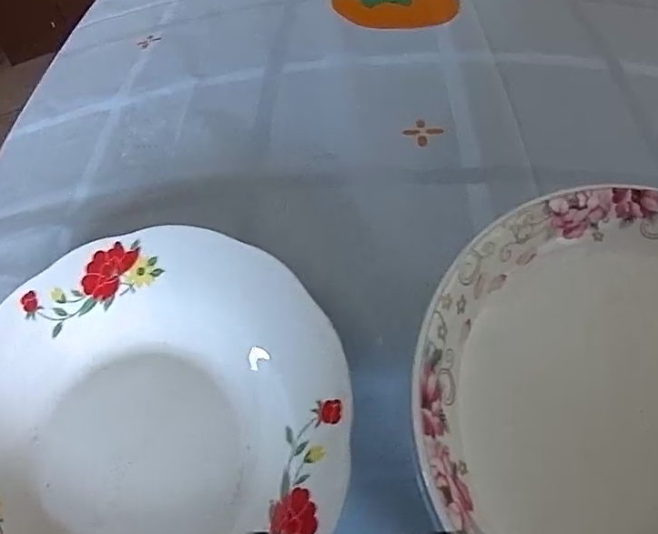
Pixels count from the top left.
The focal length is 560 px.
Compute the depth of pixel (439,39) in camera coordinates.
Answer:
13.3 inches
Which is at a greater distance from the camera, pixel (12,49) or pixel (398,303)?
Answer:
Pixel (12,49)
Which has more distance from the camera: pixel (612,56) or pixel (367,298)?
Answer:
Pixel (612,56)
